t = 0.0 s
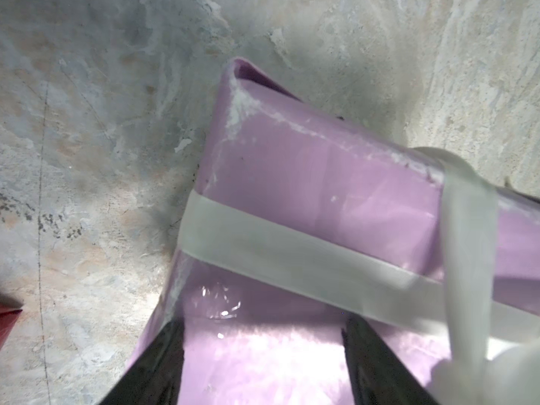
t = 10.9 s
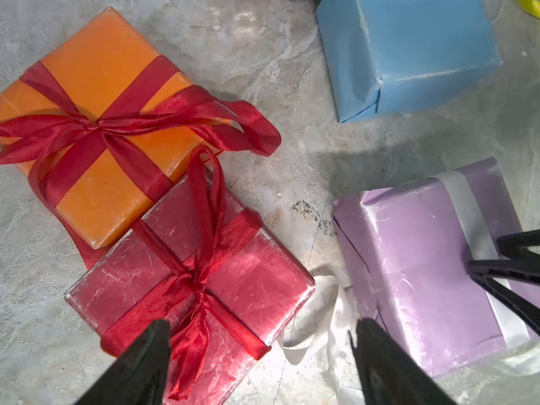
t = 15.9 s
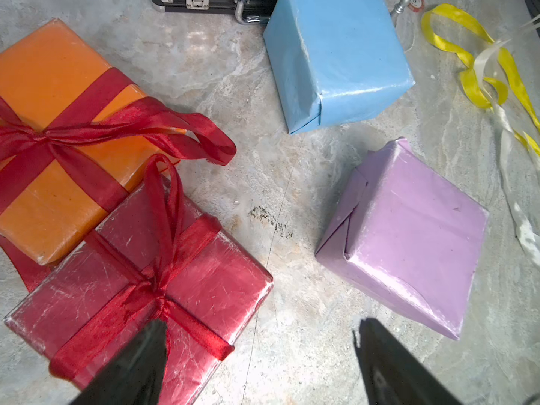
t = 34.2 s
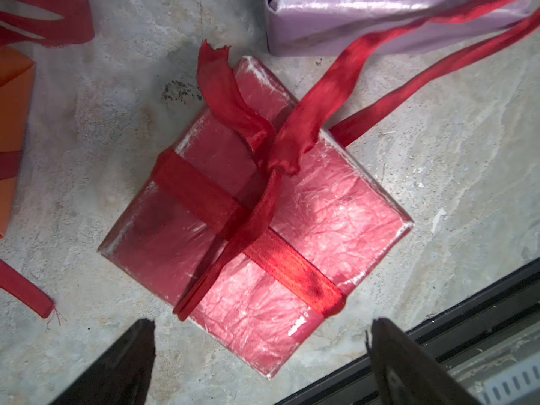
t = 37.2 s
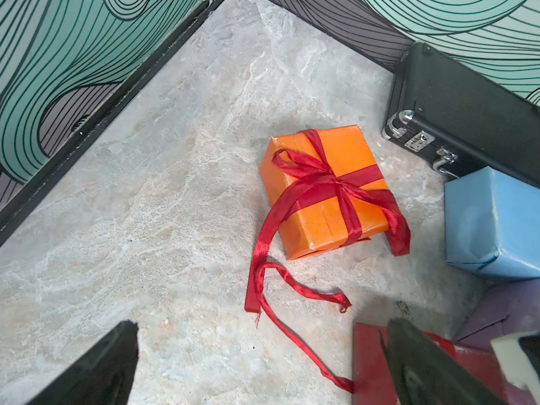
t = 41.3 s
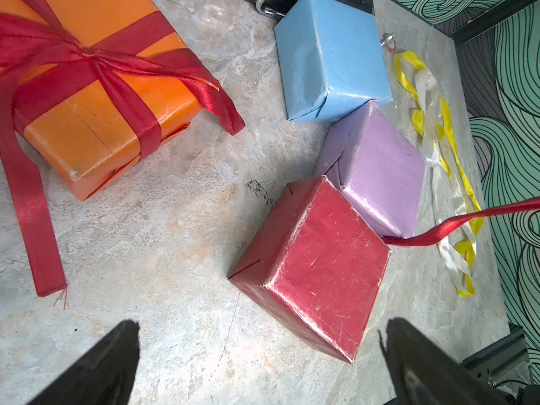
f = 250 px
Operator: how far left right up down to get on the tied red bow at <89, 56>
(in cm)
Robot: 12.0 cm to the left and 8.3 cm up
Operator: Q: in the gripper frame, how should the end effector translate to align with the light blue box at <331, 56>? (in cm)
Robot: 8.6 cm to the right and 7.9 cm up
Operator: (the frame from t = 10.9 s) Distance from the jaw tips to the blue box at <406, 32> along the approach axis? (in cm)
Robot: 20.2 cm
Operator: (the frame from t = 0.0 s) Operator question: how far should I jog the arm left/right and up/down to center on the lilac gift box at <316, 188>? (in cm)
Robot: 1.8 cm to the right and 4.9 cm up
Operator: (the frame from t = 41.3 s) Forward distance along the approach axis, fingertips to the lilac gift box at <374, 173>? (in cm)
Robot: 22.1 cm
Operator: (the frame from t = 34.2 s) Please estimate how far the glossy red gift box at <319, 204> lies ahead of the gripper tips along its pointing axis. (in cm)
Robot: 6.2 cm
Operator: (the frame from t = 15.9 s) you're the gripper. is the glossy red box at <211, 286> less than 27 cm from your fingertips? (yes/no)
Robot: yes
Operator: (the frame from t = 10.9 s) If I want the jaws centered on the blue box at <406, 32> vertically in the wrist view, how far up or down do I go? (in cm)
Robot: 10.0 cm up
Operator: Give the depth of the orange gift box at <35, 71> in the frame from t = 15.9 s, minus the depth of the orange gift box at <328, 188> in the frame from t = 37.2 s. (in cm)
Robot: -10.2 cm
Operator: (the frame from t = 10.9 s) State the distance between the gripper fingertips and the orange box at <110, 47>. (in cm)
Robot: 22.5 cm
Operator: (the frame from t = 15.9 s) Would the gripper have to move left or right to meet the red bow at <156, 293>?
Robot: left
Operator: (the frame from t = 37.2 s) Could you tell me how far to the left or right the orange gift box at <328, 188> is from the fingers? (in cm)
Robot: 7.8 cm to the right
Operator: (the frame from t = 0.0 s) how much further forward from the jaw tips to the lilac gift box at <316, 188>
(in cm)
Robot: 1.3 cm
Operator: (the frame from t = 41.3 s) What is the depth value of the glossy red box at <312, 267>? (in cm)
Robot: 24.7 cm
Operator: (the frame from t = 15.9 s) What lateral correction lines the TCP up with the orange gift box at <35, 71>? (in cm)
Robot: 17.4 cm to the left
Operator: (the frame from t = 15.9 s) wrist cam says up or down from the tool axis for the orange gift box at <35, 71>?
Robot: up
